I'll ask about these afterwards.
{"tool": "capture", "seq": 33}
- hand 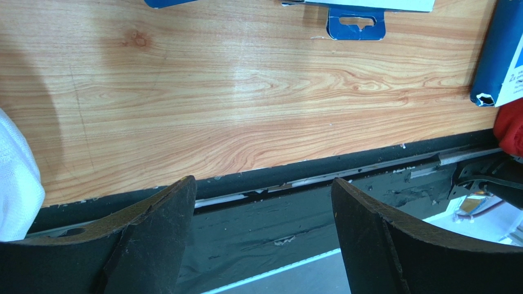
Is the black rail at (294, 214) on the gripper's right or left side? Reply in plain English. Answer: Confirmed: right.
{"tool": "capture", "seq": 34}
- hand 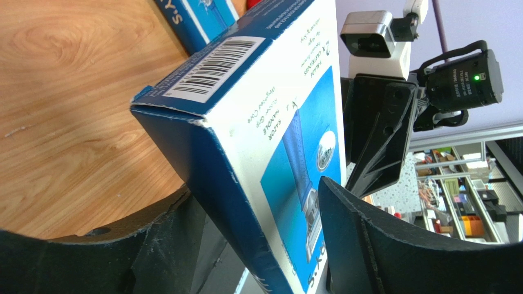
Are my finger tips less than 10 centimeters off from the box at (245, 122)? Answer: Yes
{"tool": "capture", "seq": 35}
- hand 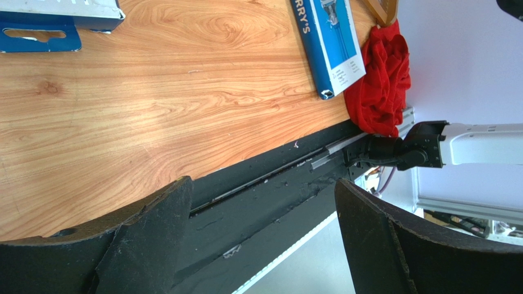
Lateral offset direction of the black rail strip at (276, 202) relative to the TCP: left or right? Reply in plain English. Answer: I'd say right.
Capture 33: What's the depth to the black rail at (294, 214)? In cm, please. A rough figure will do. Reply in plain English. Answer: Estimated at 30 centimeters.
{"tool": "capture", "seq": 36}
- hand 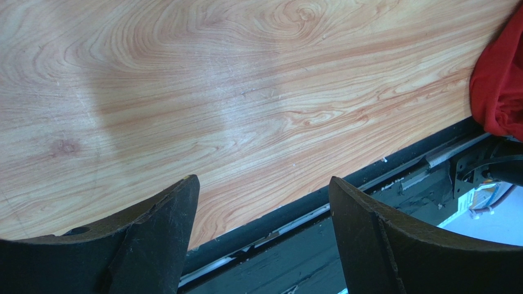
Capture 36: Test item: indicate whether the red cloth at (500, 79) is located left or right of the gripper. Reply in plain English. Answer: Looks like right.
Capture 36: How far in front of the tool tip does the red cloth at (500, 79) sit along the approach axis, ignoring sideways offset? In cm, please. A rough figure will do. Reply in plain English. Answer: That'd be 19 centimeters.
